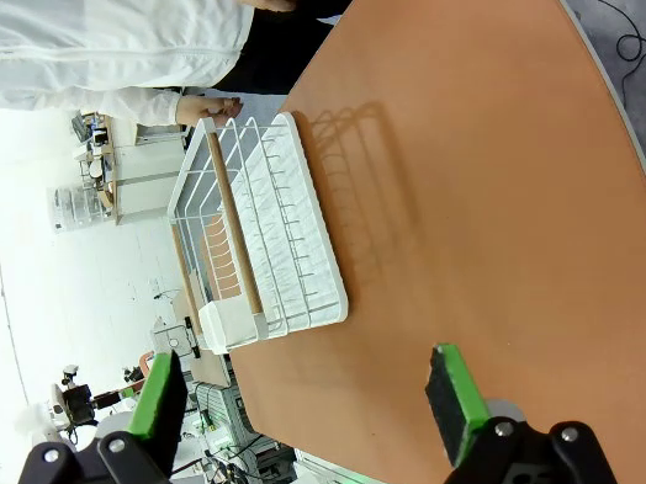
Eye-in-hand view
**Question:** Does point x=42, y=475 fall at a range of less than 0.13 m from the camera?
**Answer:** yes

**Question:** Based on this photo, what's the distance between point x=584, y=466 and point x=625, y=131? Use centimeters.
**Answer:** Best guess: 25.3 cm.

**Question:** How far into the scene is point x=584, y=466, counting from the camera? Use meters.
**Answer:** It's 0.078 m away.

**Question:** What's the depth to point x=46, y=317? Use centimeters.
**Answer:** Around 404.4 cm.

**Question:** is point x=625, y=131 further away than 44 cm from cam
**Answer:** no

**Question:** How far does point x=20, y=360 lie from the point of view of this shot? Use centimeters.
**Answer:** Around 375.5 cm.

